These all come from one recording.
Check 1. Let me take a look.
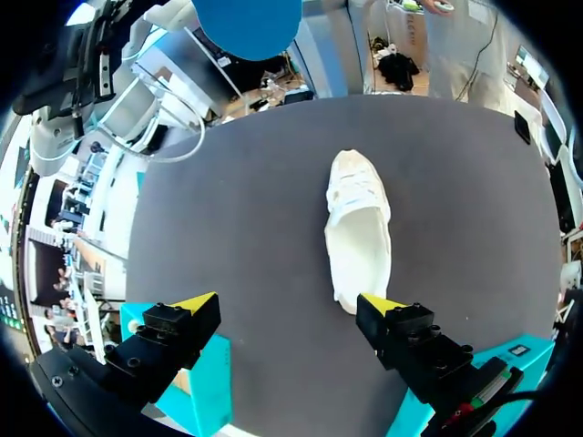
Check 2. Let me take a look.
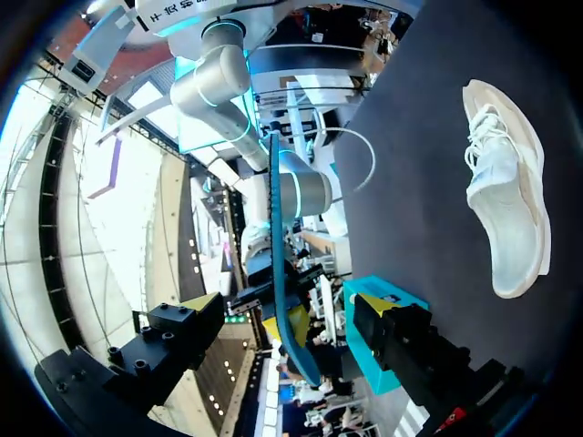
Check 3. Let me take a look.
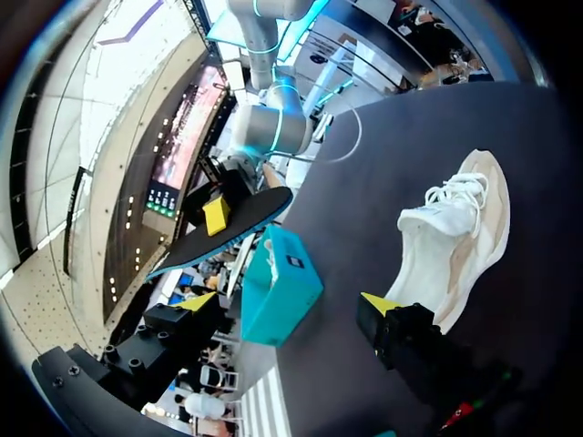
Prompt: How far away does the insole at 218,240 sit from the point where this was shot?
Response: ~6.6 inches.

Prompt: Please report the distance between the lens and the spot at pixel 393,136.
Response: ~17.3 inches.

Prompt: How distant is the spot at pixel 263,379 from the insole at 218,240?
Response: ~115.1 inches.

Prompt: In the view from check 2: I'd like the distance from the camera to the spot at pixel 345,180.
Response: ~36.3 inches.

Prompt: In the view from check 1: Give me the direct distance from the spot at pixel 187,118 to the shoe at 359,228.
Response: ~81.9 inches.

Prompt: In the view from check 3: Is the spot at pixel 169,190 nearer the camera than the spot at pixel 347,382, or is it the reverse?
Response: The spot at pixel 347,382.

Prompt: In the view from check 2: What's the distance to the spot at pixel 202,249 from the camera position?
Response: ~249.6 inches.

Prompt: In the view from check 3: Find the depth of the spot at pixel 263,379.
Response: ~81.2 inches.

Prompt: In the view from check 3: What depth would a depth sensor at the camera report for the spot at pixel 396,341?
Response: ~2.2 inches.

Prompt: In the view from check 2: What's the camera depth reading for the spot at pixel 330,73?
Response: ~59.7 inches.

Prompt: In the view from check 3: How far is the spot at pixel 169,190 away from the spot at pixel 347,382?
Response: ~297.5 inches.

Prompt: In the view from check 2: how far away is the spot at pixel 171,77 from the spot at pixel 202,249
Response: ~224.9 inches.

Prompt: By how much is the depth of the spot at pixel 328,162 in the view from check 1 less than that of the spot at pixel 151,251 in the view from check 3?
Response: 237.6 inches.

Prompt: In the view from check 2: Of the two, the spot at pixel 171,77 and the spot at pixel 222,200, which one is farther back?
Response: The spot at pixel 222,200.

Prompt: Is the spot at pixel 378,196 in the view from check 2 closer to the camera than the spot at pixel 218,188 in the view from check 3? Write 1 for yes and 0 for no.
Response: 0

